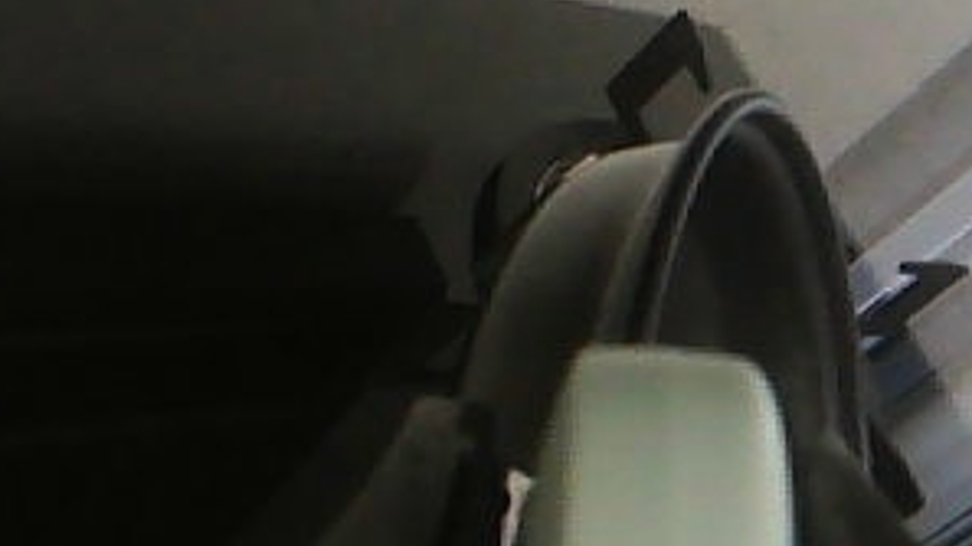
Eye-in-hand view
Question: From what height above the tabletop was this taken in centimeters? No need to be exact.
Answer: About 32cm.

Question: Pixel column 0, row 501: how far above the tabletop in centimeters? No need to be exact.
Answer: About 0cm.

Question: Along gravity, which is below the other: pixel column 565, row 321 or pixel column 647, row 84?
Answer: Pixel column 647, row 84.

